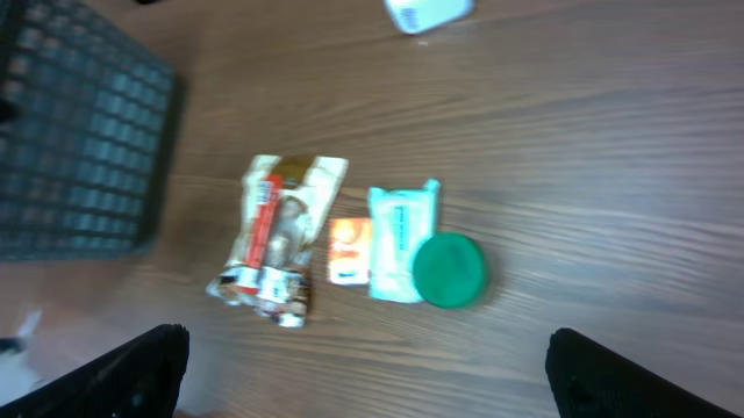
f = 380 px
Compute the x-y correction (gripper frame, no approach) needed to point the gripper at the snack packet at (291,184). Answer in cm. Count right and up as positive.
(-10.6, -10.9)

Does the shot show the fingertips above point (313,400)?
yes

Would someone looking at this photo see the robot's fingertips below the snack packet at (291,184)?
yes

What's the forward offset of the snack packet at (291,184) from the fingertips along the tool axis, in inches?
15.6

